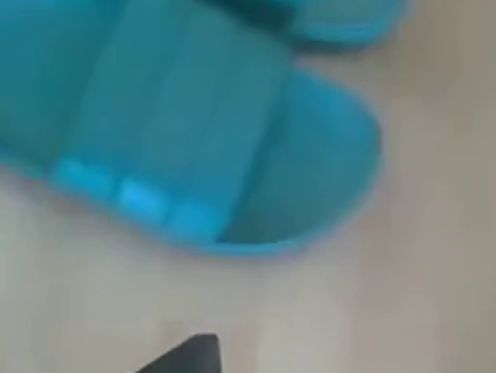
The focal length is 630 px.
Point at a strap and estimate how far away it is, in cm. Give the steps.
Location: (180, 99)
Opposite edges: (133, 217), (219, 8)
Apparent size = √((219 - 133)² + (217 - 8)²) = 226 px
Real size ≈ 9.2 cm
Distance from the camera = focal length · real size / apparent size = 630 · 9.2 / 226 = 25.6 cm
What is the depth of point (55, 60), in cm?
26.0
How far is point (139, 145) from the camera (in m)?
0.242
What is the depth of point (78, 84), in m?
0.259
